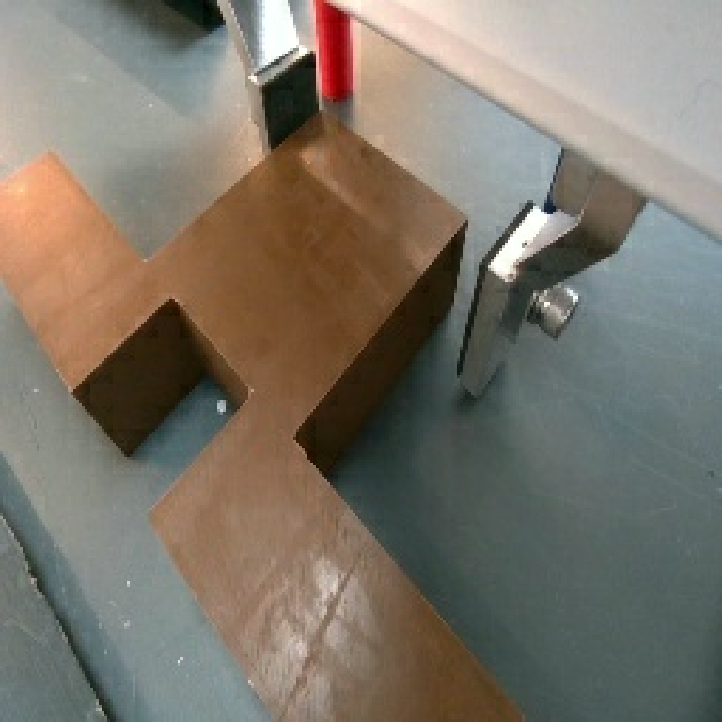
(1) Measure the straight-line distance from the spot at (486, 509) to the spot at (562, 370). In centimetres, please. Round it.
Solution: 4cm.
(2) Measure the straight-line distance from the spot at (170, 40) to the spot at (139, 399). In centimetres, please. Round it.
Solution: 17cm.
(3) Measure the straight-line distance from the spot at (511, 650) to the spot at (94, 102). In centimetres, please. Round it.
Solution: 24cm.
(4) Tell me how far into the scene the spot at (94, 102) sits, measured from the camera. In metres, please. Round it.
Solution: 0.21m.
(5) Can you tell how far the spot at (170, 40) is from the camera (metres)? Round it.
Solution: 0.23m.
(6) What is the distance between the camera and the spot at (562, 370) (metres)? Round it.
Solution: 0.14m.
